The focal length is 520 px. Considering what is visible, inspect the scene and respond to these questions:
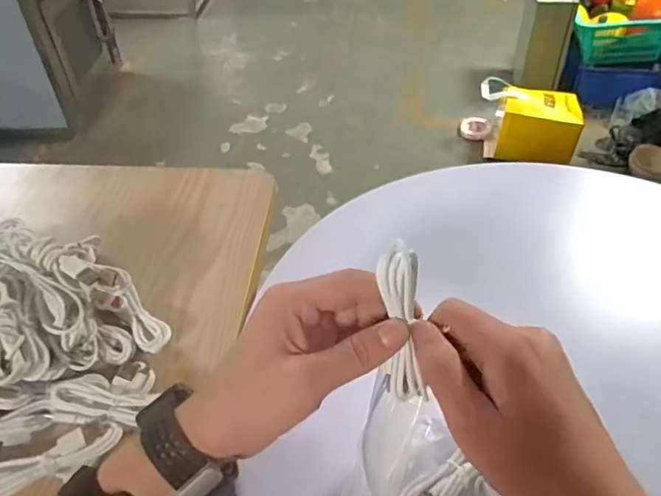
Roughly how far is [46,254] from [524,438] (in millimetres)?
361

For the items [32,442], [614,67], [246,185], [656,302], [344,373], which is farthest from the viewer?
[614,67]

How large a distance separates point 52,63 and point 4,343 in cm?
193.6

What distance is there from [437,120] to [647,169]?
77.9cm

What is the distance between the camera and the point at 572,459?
22.4 centimetres

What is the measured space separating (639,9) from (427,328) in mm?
2255

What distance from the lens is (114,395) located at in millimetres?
387

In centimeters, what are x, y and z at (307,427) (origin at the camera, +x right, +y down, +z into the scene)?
(-1.7, 13.7, 39.8)

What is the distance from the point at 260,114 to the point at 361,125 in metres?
0.44

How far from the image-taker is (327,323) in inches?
12.20

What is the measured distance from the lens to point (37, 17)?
72.41 inches

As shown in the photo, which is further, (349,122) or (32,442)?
(349,122)

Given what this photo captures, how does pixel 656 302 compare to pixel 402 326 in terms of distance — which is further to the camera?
pixel 656 302

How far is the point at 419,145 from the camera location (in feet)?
6.56

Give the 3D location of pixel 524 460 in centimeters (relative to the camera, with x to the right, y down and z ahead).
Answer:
(8.6, 9.4, 23.0)

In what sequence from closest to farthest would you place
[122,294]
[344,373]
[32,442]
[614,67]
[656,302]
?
[344,373] < [32,442] < [122,294] < [656,302] < [614,67]

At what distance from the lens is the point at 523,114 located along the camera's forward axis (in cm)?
180.3

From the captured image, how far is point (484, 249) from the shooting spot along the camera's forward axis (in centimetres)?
58.5

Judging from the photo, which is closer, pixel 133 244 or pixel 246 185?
pixel 133 244

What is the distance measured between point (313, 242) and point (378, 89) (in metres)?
1.91

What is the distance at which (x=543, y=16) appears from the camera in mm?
2052

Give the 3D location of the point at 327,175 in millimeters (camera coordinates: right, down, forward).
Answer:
(-9, -264, 1893)

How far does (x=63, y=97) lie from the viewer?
204.5 cm
